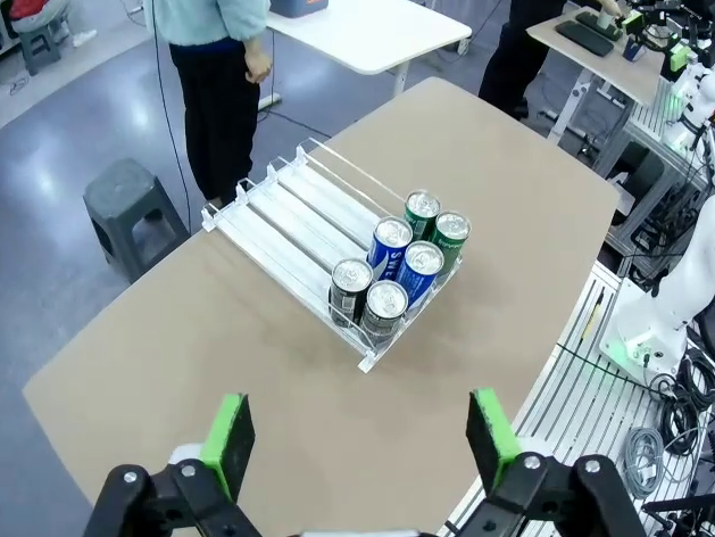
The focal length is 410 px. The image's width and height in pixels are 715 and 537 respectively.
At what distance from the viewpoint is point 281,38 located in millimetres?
2775

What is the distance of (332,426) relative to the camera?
53.4 centimetres

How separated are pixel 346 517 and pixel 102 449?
0.355m

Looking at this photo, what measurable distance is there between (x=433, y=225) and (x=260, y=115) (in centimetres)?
196.6

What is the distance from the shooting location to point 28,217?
164.9 centimetres

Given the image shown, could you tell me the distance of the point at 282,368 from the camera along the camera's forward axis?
0.571 meters

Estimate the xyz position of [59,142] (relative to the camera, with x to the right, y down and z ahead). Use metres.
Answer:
(-1.829, -0.775, 1.962)

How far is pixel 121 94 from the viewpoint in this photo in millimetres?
2237

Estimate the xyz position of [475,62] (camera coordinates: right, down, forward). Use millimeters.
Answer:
(935, -1642, 2885)

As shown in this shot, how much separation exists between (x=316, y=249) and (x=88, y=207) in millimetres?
1115

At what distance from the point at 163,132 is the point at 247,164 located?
100.9cm

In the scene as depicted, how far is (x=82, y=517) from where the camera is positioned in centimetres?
101.7

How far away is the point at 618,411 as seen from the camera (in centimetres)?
71.7

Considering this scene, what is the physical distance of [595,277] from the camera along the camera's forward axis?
0.899m

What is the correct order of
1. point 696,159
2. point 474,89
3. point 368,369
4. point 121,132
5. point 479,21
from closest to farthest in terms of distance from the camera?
1. point 368,369
2. point 696,159
3. point 121,132
4. point 474,89
5. point 479,21

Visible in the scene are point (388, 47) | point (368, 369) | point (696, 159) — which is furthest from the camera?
point (696, 159)

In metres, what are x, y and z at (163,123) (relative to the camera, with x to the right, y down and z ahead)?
(-1.130, -0.844, 2.099)

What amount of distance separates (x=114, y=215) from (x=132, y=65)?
195.0 cm

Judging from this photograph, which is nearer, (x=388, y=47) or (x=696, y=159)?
(x=388, y=47)

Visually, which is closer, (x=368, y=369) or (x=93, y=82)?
(x=368, y=369)

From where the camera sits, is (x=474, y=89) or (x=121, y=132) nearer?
(x=121, y=132)

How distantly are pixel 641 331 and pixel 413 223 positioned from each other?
1.981 ft

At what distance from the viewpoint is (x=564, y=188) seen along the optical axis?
849 mm
